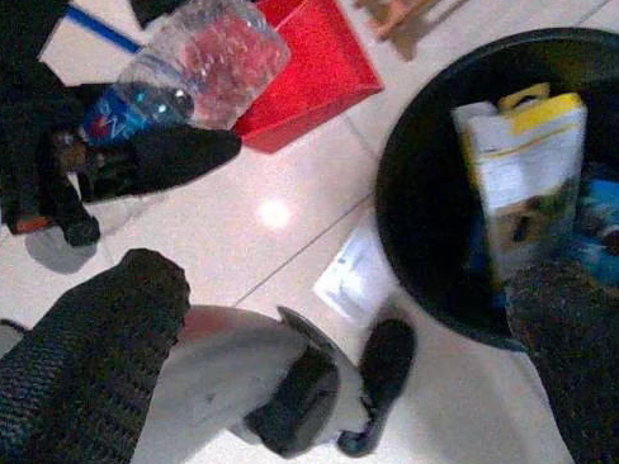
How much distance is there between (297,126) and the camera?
782 mm

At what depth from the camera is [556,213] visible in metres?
0.503

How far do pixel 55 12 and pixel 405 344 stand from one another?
1.933 ft

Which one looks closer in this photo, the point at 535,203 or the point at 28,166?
the point at 28,166

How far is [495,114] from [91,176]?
373 millimetres

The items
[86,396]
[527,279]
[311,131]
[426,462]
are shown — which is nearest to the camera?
[86,396]

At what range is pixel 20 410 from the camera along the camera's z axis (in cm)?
6.1

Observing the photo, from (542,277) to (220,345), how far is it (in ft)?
0.784

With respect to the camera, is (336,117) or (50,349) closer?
(50,349)

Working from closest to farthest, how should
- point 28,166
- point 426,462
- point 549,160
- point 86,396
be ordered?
point 86,396 → point 28,166 → point 549,160 → point 426,462

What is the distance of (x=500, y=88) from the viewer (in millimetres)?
454

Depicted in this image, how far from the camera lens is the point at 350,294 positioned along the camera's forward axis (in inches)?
28.38

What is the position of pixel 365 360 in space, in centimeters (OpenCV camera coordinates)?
(7.6, 17.4, 68.9)

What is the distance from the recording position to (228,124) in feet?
0.890

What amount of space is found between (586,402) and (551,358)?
1.2cm

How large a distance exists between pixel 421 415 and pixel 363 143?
0.382 m

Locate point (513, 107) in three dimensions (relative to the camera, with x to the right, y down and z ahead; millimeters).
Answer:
(185, -114, 460)

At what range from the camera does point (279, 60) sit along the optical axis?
10.67 inches

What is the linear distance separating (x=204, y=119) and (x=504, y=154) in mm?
309

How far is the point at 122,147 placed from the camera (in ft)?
0.721

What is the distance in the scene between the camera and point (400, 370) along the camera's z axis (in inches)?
26.26

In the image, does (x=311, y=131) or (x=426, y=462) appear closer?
(x=426, y=462)

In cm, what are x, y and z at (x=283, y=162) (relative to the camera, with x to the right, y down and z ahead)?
(-4.3, -11.0, 81.4)
